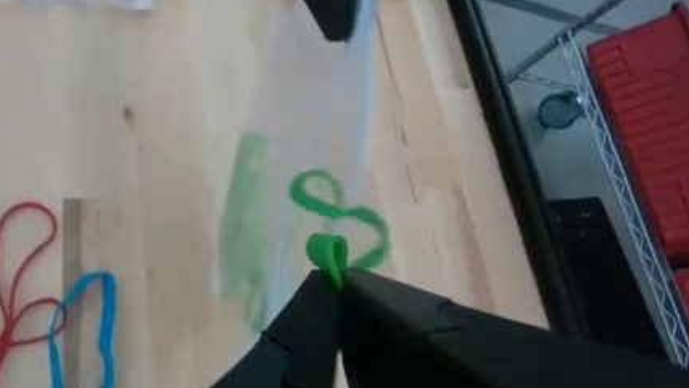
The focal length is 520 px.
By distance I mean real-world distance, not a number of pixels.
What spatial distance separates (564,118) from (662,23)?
0.535 m

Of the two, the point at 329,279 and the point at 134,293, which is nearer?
the point at 329,279

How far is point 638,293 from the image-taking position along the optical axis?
30.76 inches

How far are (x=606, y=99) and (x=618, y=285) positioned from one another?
0.705 m

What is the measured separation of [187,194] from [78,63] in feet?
0.349

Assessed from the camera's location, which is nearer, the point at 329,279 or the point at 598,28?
the point at 329,279

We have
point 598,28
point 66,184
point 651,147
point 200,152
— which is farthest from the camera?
point 598,28

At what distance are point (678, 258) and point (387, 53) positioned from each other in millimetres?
1034

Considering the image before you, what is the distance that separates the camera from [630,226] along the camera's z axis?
1234 millimetres

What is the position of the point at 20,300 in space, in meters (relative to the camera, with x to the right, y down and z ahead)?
(-0.163, 0.053, 0.243)

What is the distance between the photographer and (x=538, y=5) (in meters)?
2.232

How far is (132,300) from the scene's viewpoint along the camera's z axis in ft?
0.892

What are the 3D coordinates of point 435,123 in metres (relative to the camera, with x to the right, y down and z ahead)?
(0.076, -0.061, 0.461)

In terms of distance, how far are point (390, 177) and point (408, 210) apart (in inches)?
1.10

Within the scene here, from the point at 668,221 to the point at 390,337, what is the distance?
51.24 inches

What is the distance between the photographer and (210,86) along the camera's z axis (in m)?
0.352

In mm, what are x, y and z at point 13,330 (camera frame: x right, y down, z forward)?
(-162, 67, 236)

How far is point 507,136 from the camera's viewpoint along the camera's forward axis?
481 millimetres

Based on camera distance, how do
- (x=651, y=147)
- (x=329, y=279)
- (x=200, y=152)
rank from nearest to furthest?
1. (x=329, y=279)
2. (x=200, y=152)
3. (x=651, y=147)

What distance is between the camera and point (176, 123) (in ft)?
1.076

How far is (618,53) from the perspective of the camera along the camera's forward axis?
132.2 centimetres

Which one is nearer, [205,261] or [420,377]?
[420,377]

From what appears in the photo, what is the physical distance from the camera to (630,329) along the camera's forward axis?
74.0 centimetres
